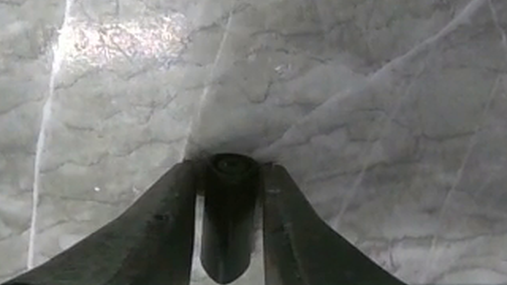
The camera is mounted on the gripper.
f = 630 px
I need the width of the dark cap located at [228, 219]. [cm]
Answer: 1.2 cm.
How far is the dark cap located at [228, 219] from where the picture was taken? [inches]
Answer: 5.8 in.
